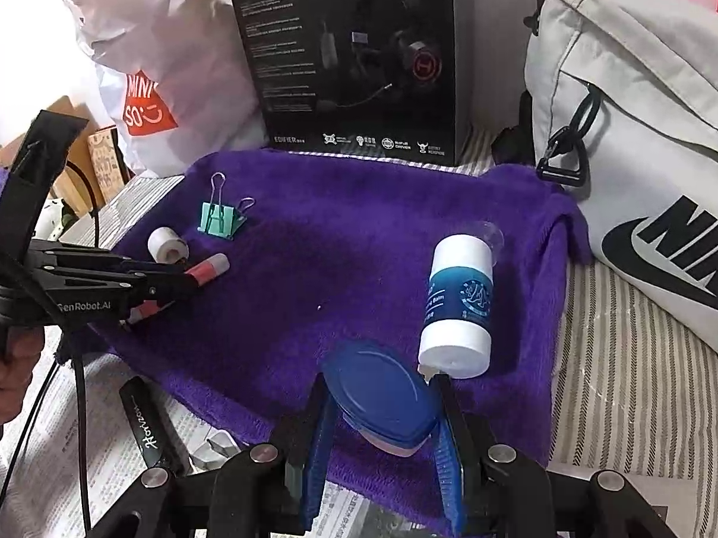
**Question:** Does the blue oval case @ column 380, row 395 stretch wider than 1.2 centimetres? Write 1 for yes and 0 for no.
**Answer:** 1

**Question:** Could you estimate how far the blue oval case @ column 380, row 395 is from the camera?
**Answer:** 9.6 centimetres

